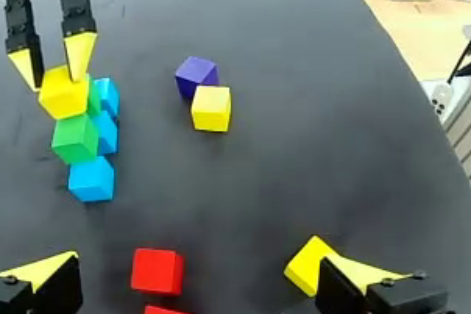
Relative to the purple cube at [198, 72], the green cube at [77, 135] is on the left in the image.
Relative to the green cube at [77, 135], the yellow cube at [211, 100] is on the right in the image.
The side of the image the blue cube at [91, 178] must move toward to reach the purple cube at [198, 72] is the right.
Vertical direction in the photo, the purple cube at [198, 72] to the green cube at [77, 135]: down.
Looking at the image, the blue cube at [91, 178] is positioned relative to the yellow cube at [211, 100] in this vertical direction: down.
